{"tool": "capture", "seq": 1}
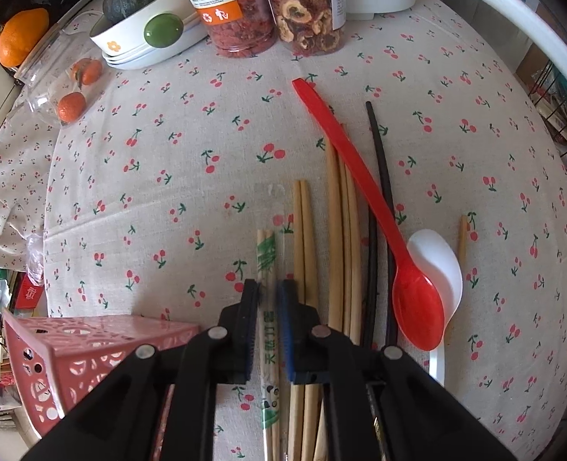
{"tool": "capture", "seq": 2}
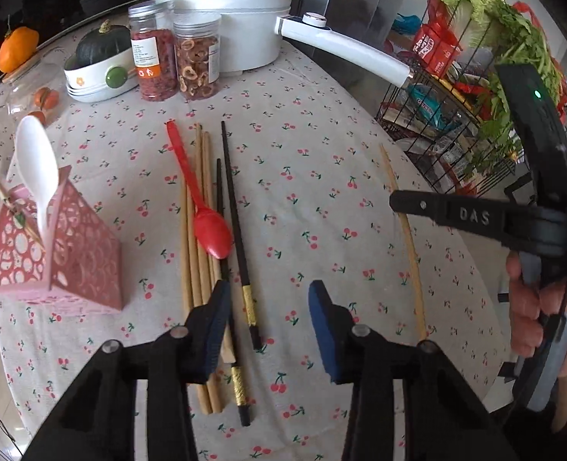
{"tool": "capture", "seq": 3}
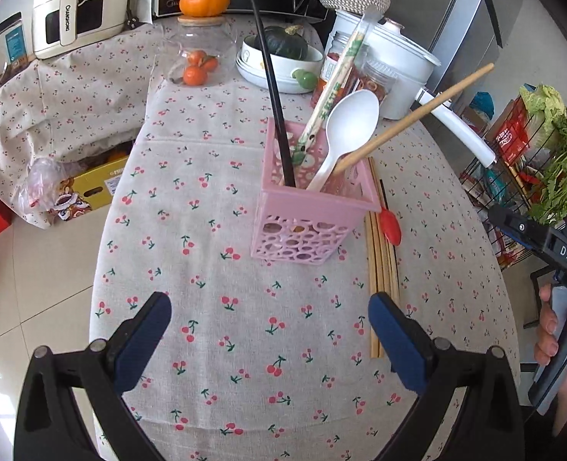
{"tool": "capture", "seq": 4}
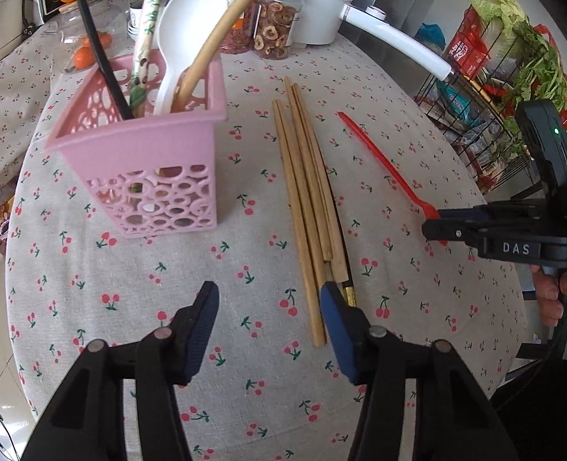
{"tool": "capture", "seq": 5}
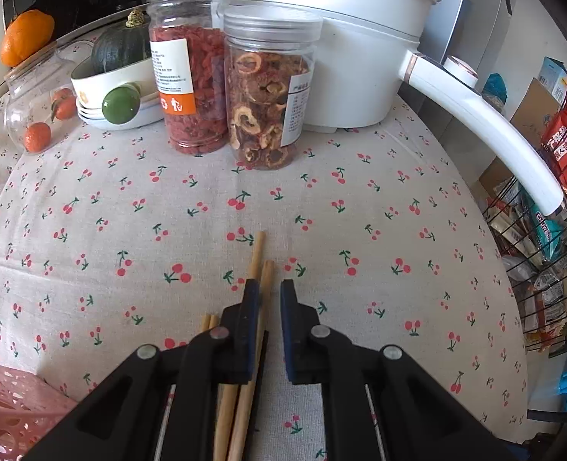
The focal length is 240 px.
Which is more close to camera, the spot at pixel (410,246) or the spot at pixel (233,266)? the spot at pixel (233,266)
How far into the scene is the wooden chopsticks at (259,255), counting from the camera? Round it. 14 cm
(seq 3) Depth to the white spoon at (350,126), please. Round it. 16 cm
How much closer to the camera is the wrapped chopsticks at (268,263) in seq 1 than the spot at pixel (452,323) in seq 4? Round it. 4 cm
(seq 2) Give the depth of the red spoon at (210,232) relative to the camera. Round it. 18 cm
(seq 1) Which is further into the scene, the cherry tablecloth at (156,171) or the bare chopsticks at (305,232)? the cherry tablecloth
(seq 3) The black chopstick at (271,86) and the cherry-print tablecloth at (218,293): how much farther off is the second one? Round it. 4 cm
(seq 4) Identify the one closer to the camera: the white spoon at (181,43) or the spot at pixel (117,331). the white spoon at (181,43)
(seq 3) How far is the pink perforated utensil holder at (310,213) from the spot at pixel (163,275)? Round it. 13 cm
